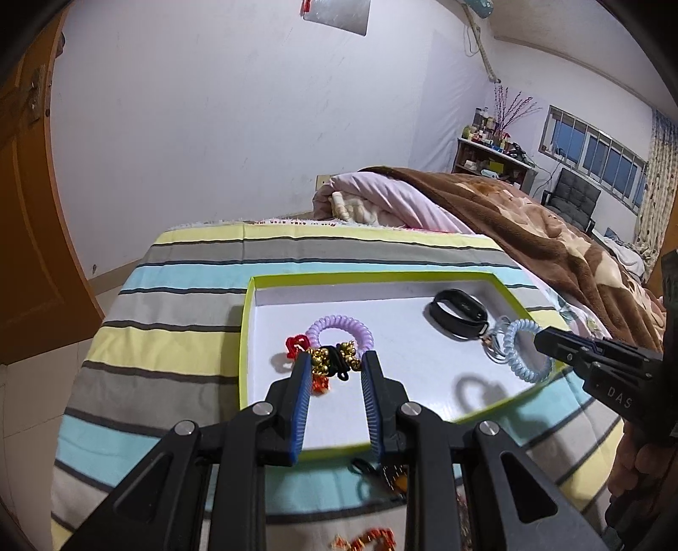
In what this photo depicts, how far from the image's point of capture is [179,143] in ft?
2.661

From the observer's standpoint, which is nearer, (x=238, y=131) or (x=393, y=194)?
(x=393, y=194)

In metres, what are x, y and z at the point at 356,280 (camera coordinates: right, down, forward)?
(0.021, -0.010, 0.248)

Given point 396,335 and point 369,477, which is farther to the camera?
point 396,335

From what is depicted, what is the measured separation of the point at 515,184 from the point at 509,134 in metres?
0.645

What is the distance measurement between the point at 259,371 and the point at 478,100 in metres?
2.827

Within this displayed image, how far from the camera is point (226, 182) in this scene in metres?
1.056

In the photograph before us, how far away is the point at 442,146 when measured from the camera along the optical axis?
180.9cm

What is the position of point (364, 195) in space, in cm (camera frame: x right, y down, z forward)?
(7.6, -24.4, 62.7)

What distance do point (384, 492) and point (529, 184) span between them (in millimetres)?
2635

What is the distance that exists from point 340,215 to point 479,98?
2402 mm

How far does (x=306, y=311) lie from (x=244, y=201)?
111.9 cm

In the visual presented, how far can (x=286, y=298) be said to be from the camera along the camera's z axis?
0.239 m

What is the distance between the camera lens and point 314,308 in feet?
0.794

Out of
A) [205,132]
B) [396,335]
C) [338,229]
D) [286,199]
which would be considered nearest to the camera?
[396,335]

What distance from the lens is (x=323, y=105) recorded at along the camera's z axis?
3.555 feet

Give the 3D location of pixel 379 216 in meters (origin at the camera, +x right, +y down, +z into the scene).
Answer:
(0.111, -0.183, 0.613)

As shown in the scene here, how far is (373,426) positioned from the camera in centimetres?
7.9

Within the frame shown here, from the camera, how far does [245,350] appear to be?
0.165 metres

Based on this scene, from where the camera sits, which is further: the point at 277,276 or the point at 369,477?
the point at 277,276

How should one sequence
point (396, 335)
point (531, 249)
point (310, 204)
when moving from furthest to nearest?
point (310, 204)
point (531, 249)
point (396, 335)

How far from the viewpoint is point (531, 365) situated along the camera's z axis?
20.8 centimetres

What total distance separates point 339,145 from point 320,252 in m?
1.240
